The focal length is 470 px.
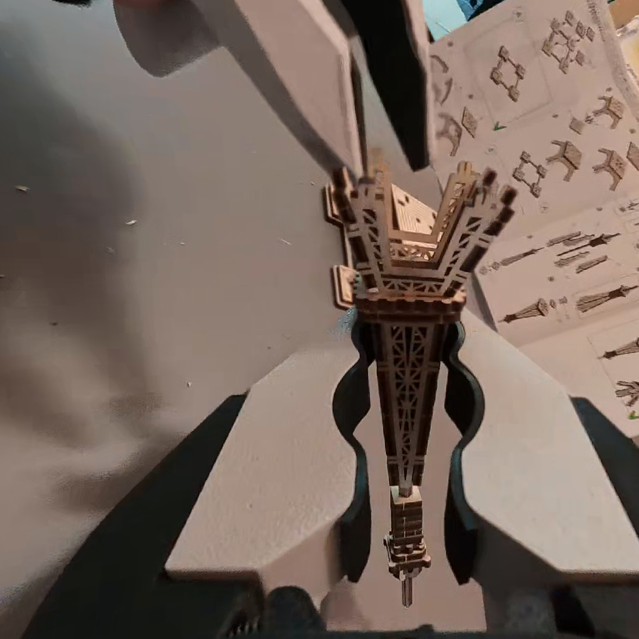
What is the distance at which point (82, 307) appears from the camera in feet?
0.589

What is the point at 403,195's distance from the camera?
329 mm

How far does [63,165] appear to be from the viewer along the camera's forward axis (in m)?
0.203

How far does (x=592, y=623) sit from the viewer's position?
5.0 centimetres

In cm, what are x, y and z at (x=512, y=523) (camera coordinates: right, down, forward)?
(2.9, 3.0, 6.3)

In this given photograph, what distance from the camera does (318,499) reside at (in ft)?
0.238

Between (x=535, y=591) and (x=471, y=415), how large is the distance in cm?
4.0

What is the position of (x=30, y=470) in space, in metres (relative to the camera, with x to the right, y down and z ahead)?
(-0.078, 0.043, 0.148)

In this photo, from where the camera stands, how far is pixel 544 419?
8.0cm

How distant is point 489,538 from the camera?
6.3cm

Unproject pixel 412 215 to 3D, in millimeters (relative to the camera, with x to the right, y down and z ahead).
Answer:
(70, -72, 326)

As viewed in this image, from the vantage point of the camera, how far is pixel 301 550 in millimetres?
66

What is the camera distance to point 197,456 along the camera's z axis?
8.4 centimetres
